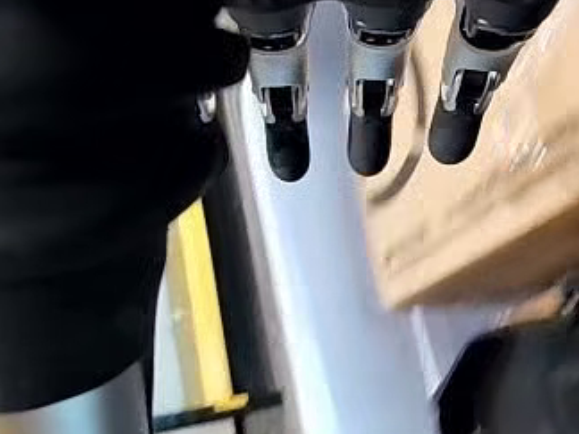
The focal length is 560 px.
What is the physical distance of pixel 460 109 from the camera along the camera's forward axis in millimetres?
136

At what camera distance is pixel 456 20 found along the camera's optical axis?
0.12 m

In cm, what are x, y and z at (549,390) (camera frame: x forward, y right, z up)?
(24.1, 11.7, -7.8)

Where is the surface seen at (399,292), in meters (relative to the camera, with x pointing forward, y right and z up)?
(0.275, 0.055, -0.037)

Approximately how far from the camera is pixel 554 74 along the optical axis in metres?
0.19

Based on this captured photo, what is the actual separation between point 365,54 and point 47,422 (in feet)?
0.34

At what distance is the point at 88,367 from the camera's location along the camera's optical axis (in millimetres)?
66

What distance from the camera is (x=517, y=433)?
0.26m

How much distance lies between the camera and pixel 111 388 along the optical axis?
6.9cm

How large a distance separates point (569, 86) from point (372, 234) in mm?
133

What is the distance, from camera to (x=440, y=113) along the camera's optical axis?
14.1cm

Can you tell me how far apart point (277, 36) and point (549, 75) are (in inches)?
4.39

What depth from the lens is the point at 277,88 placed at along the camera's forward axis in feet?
0.48

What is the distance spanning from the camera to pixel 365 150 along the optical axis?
0.16 metres

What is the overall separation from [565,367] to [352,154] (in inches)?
5.87

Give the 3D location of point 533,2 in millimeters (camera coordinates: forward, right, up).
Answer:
(89, 39, 34)

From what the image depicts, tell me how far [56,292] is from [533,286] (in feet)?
0.82

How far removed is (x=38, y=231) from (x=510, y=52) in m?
0.10
